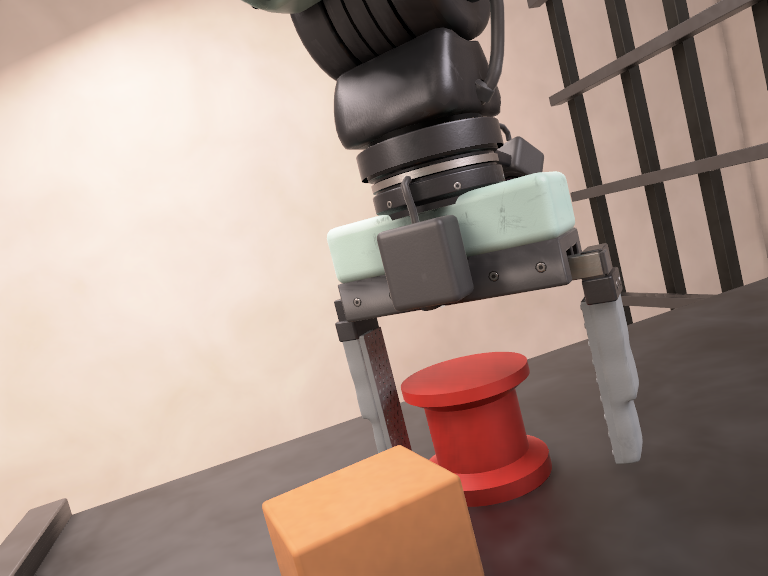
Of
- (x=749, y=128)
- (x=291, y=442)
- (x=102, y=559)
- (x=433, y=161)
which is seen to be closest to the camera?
(x=433, y=161)

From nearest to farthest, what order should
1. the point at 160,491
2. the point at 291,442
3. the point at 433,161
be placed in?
the point at 433,161
the point at 160,491
the point at 291,442

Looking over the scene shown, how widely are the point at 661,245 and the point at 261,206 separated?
59.33 inches

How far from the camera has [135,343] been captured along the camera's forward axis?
2.213 m

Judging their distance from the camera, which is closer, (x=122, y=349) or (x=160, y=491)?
(x=160, y=491)

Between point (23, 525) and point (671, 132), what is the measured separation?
126.31 inches

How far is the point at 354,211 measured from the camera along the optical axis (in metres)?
2.451

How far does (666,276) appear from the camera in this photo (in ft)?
5.099

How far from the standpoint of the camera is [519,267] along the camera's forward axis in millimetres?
241

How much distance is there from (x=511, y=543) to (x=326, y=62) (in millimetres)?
227

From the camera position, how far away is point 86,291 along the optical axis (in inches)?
85.15

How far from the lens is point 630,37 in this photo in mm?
1487

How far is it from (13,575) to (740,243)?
3.482 metres

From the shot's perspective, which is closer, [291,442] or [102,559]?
[102,559]

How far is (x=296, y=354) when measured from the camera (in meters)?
2.388

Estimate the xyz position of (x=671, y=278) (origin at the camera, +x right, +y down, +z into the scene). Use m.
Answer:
(0.779, -0.026, 1.539)

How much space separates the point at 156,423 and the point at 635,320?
2.281 meters

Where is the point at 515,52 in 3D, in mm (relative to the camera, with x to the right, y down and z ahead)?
(615, -1102, 2658)

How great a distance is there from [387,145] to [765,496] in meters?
0.205

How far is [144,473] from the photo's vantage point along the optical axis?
2.227 metres

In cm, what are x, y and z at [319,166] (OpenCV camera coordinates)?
(-27.3, -51.5, 240.7)

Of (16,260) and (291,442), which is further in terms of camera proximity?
(16,260)

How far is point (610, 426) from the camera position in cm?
24.9
